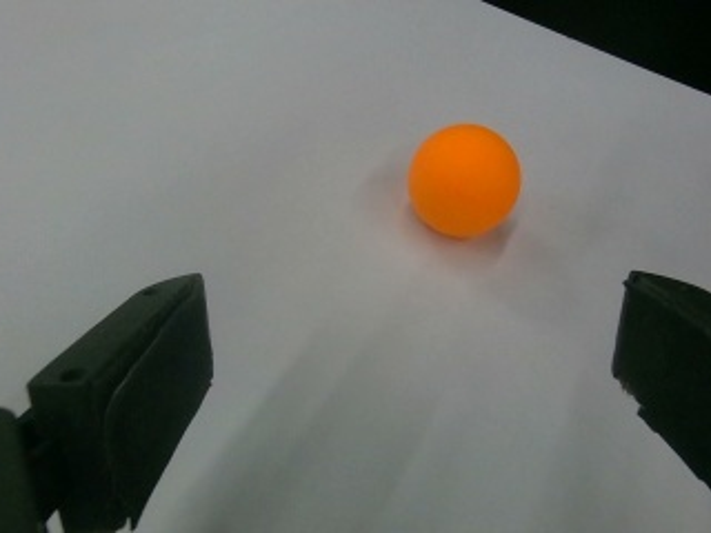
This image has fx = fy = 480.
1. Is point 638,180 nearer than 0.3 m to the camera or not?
Yes
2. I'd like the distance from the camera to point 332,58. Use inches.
9.8 in from the camera.
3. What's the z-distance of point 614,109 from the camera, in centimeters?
Roughly 25.6 cm from the viewpoint.
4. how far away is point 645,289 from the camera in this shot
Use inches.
3.1 in from the camera.
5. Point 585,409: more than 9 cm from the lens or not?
Yes
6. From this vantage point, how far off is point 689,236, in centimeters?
Roughly 20.2 cm.
